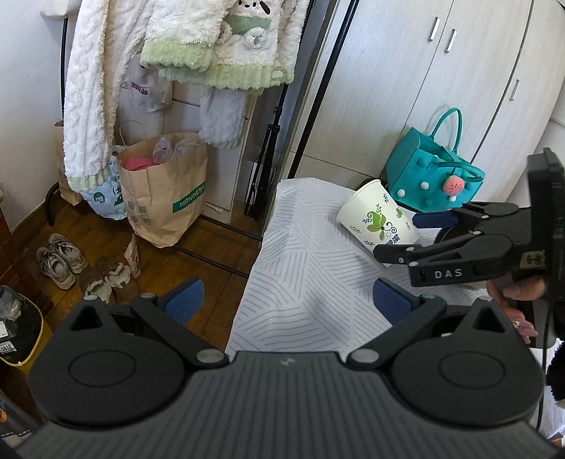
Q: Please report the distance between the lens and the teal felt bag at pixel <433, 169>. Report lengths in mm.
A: ~676 mm
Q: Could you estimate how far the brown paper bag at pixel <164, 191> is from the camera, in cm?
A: ~76.7 cm
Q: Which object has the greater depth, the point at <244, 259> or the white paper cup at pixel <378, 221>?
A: the point at <244, 259>
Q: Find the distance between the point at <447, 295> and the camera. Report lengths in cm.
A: ~27.3 cm
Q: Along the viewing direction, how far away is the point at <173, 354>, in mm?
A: ~59 mm
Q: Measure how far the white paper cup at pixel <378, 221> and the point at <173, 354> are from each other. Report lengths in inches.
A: ~9.5 in
